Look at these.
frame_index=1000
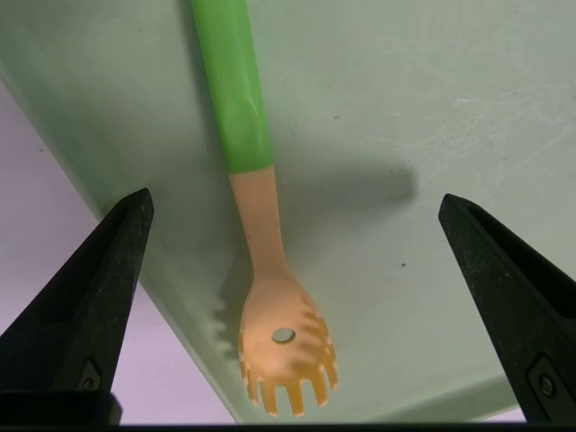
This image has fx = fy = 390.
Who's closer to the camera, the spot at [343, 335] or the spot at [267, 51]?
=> The spot at [267, 51] is closer.
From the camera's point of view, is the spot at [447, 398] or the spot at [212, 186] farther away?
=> My answer is the spot at [447, 398].
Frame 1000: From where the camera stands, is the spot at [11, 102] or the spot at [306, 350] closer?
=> The spot at [11, 102] is in front.
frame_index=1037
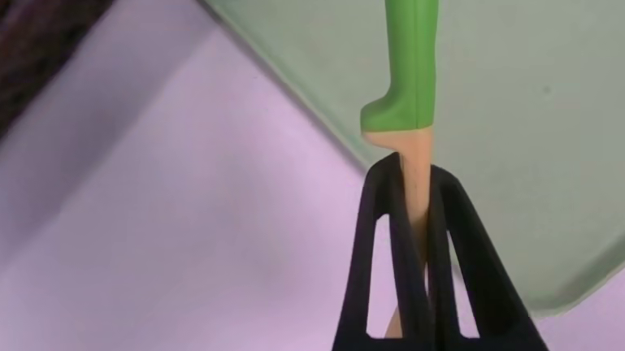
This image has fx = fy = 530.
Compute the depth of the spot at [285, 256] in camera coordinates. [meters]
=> 0.282 metres or so.
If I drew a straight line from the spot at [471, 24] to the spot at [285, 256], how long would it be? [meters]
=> Straight line: 0.150 metres.
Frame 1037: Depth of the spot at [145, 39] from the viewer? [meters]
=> Estimated at 0.287 metres.
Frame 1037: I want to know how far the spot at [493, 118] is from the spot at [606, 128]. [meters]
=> 0.054 metres or so.
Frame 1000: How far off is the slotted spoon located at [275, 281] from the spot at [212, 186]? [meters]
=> Looks like 0.038 metres.
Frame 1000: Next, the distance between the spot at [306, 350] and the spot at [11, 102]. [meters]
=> Roughly 0.128 metres in a straight line.
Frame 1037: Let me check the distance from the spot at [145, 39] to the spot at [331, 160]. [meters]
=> ~0.117 metres
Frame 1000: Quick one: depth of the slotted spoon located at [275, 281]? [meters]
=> 0.130 metres or so.
